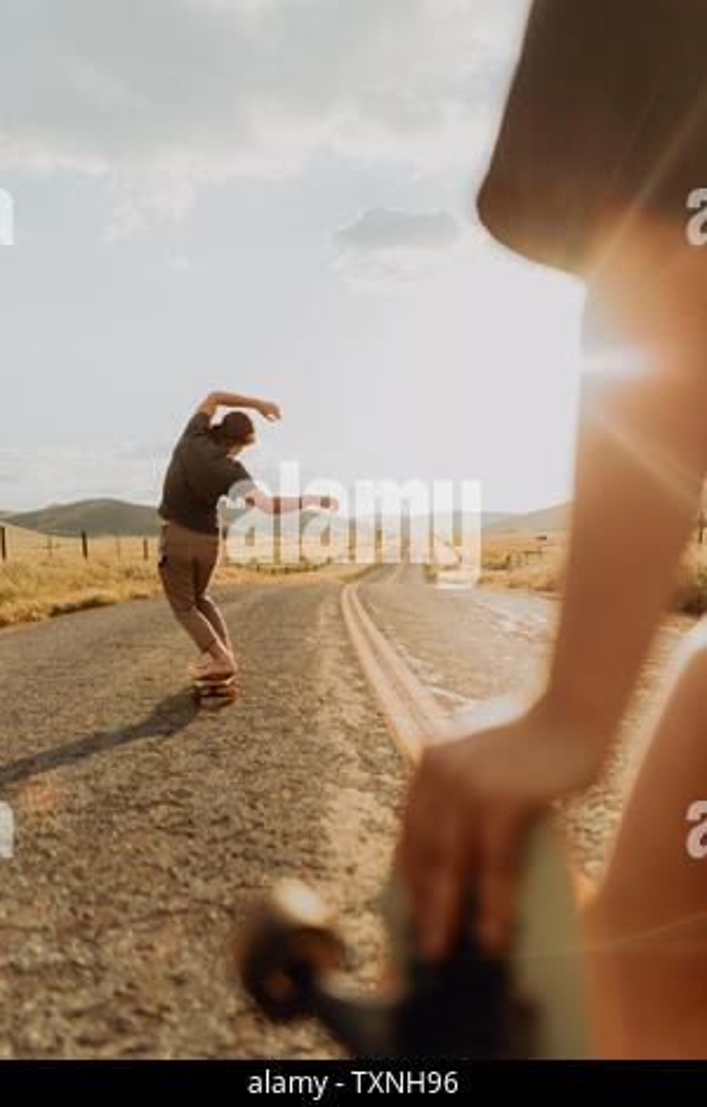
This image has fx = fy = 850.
The vector from the skateboard wheel @ (286, 950) to point (651, 816) has a length of 19.5 cm.
The depth at the skateboard wheel @ (286, 950) is 43.3 cm.
From the viewpoint of this photo, point (651, 816) is 38.3 cm away.
The actual distance between point (670, 502) and point (691, 349) is close to 5.5 cm.
Measured from the camera, point (672, 227) is 30.2 cm away.
The distance from the camera to point (691, 349) comes out to 29.9 cm.
The distance from the camera to point (670, 502) comes out to 30.0 cm.
